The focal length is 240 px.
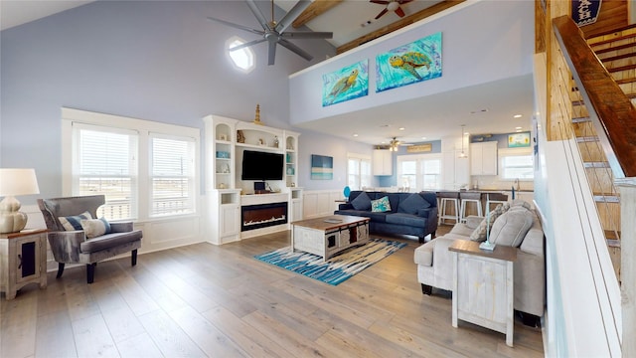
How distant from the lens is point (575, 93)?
2217mm

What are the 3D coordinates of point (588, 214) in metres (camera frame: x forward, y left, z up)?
(1.11, -1.23, -0.16)

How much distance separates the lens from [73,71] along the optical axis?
11.3 ft

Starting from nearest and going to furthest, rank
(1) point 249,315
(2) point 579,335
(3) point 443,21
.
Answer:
(2) point 579,335, (1) point 249,315, (3) point 443,21

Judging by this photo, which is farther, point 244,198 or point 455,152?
point 455,152

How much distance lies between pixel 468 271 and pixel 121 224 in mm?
4280

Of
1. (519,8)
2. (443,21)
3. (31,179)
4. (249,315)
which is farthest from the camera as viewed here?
(443,21)

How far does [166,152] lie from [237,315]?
11.3 feet

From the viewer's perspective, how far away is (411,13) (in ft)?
21.1

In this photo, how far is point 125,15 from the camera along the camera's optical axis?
3.92m

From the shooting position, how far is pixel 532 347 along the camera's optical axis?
1.83m

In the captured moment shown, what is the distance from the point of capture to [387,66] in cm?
454

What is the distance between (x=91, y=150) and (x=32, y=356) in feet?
9.55

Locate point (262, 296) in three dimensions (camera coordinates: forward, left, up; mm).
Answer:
(2568, 579, -1236)

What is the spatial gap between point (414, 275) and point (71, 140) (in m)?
5.05

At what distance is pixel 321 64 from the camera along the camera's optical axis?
5.66 metres

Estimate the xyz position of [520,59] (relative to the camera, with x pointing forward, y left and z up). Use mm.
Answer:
(3332, -2754, 1631)

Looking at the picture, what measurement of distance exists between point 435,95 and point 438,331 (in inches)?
140

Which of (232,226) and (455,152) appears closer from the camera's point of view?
(232,226)

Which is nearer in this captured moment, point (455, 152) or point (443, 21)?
point (443, 21)

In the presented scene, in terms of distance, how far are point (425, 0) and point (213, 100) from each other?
18.3 ft

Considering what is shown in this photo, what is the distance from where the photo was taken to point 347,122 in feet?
20.3

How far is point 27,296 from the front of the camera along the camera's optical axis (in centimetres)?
254
